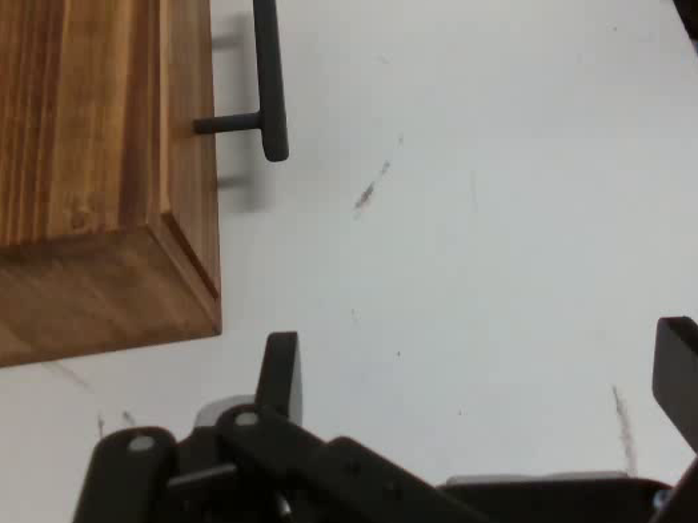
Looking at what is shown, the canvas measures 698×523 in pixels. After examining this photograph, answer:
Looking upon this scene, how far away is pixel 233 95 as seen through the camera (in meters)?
0.578

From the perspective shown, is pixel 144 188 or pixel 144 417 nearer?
pixel 144 188

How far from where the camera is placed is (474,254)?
49.9cm

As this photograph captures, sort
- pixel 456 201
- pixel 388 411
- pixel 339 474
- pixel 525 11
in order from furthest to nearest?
pixel 525 11
pixel 456 201
pixel 388 411
pixel 339 474

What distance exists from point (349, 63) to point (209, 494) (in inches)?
19.22

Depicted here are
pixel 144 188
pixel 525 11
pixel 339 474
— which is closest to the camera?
pixel 339 474

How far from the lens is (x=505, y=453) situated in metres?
0.441

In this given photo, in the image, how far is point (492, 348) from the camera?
47.0 cm

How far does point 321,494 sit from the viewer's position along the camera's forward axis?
4.36 inches

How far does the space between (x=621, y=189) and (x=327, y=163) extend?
19.0 centimetres

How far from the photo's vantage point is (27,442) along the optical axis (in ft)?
1.545

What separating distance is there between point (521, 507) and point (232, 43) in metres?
0.540

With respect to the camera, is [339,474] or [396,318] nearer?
[339,474]

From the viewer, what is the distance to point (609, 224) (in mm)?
500

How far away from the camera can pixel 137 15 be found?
17.24 inches

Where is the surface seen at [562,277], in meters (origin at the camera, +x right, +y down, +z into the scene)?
(0.128, 0.010, 0.486)

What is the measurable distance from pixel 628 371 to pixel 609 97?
19.3cm

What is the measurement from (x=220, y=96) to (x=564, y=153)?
0.796ft

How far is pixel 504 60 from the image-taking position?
0.568 meters

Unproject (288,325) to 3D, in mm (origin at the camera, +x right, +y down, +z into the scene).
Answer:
(-37, 39, 489)

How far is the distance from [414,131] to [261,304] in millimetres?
160

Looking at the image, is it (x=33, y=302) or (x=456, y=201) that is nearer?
(x=33, y=302)

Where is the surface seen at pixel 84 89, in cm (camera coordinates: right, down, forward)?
(-13.6, -8.8, 41.4)
